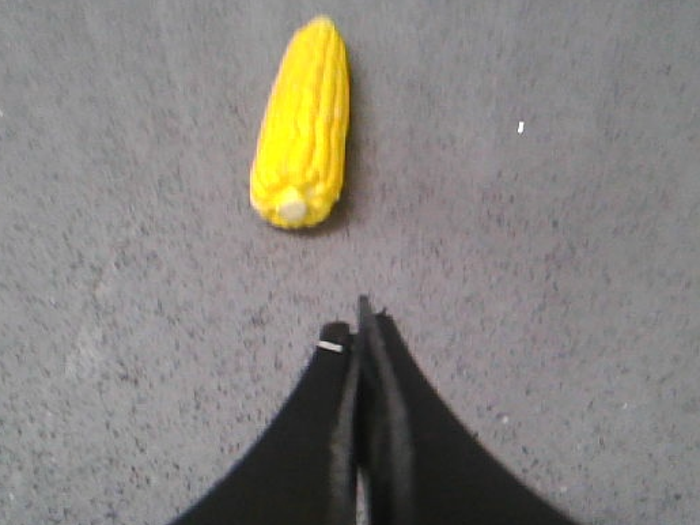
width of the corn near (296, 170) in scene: 1.8 inches
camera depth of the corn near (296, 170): 13.0 inches
